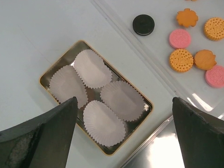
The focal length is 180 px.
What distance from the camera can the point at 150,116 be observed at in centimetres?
34.6

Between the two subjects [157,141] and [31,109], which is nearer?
[157,141]

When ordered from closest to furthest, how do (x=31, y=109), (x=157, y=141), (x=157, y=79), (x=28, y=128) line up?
(x=28, y=128), (x=157, y=141), (x=157, y=79), (x=31, y=109)

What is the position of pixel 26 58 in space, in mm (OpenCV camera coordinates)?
(-186, -55, 412)

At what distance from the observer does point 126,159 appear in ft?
1.10

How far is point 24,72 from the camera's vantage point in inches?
15.94

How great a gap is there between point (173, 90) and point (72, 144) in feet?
0.72

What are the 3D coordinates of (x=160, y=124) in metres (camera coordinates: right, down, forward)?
(0.091, 0.076, 0.341)

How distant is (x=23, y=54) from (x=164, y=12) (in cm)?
32.5

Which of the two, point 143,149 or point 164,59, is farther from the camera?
point 164,59

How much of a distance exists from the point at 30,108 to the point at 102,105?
153 millimetres

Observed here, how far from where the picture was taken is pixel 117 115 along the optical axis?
329 mm

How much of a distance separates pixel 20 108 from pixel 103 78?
7.29 inches

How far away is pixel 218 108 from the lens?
1.086ft

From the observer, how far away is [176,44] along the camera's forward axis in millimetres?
362

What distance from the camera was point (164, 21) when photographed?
0.39 meters

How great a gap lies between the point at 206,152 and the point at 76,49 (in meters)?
0.32

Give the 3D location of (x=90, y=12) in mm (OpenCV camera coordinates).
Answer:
(-47, -163, 416)

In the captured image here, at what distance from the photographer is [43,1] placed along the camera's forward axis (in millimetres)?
439

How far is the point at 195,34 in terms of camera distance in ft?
1.21

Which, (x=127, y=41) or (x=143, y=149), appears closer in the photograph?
(x=143, y=149)

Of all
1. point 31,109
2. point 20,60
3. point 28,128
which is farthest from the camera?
point 20,60

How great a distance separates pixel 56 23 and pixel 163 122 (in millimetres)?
317
